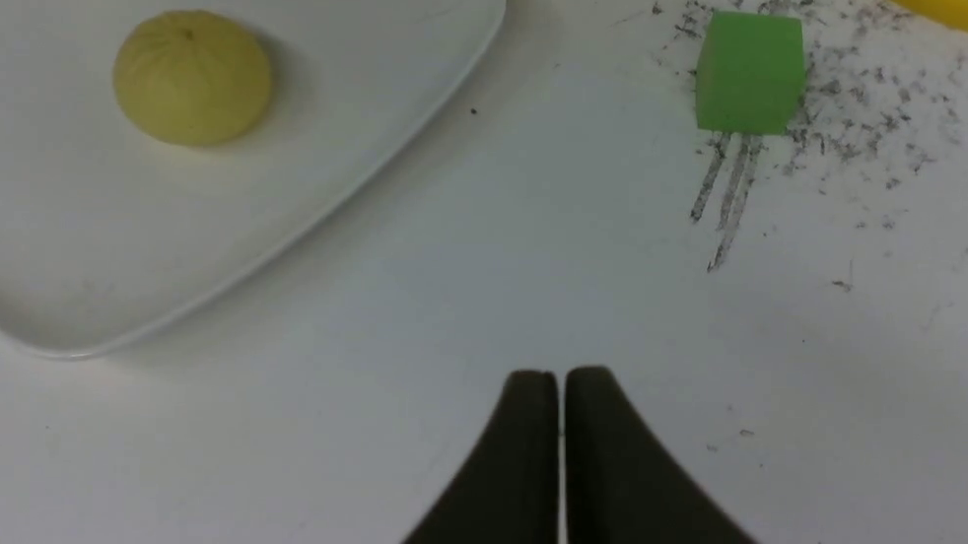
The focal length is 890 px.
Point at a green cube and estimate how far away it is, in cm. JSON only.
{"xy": [750, 69], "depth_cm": 34.2}
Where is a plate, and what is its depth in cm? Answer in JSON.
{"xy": [84, 227], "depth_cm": 33.2}
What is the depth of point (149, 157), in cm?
34.7
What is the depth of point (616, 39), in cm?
39.2
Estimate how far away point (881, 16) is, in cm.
40.3
